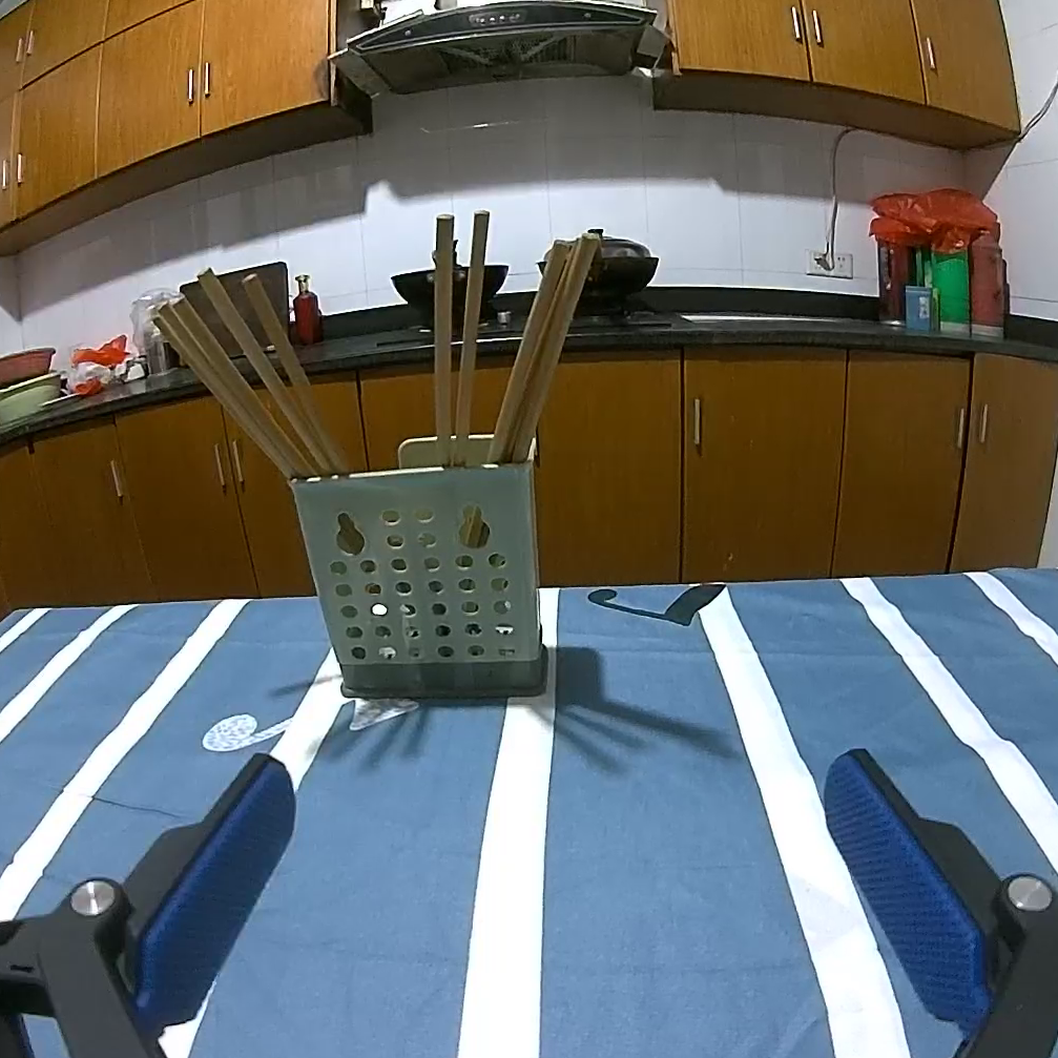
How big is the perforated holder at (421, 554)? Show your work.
Real size ≈ 16.0 cm
Edge pixels: (409, 439), (429, 695)
Apparent size = √((429 − 409)² + (695 − 439)²) = 257 px
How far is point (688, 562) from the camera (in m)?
1.658
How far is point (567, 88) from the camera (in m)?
1.615
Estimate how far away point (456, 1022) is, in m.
0.196
